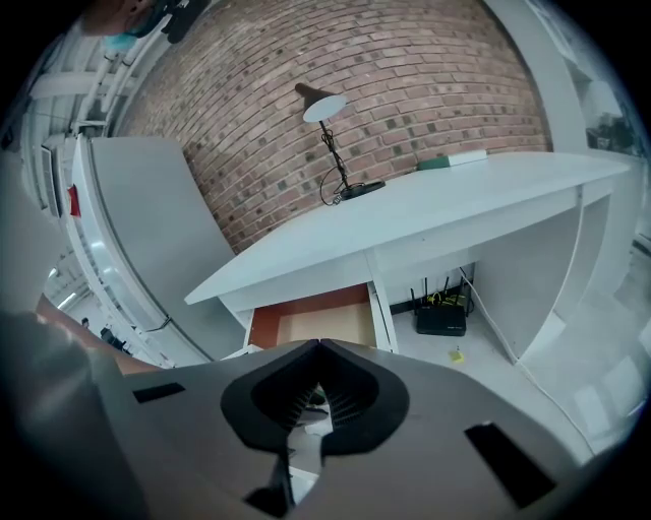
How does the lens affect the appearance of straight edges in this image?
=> The wide-angle lens makes straight edges appear noticeably curved.
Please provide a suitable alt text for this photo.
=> A gripper faces a white desk with an open drawer and a lamp, set against a brick wall.
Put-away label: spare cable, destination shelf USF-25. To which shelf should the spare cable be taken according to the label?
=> The spare cable should be taken to shelf USF-25.
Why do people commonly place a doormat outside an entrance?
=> A doormat allows people to wipe dirt and moisture from their shoes before entering.
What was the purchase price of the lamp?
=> The photo cannot show that.
Need depth of the drawer located at [304, 324] from the camera. I need it in centimeters.
=> The drawer located at [304, 324] sits about 37.7 cm away.
Along the viewing direction, how far away is the desk located at [427, 209] (centimeters)?
=> Close to 12.2 cm.
